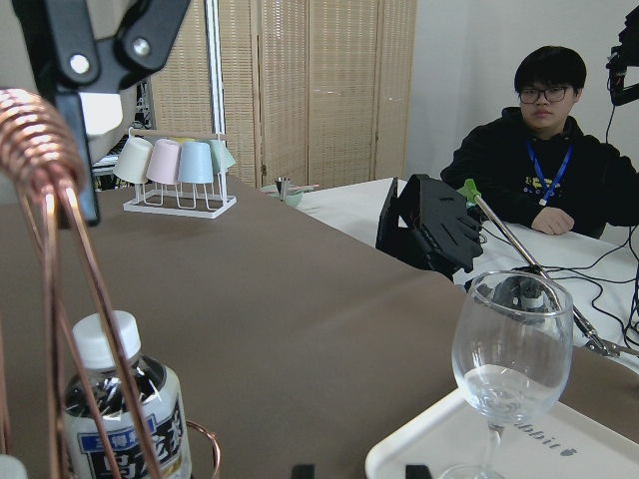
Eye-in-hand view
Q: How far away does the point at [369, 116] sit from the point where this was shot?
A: 235.8 centimeters, roughly.
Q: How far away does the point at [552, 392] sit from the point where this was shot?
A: 30.2 centimeters, roughly.
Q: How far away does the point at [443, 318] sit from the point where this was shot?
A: 64.5 centimeters, roughly.
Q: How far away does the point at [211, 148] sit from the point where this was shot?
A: 102.9 centimeters, roughly.
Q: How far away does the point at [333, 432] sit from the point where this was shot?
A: 44.9 centimeters, roughly.
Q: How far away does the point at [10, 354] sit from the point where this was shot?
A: 55.4 centimeters, roughly.
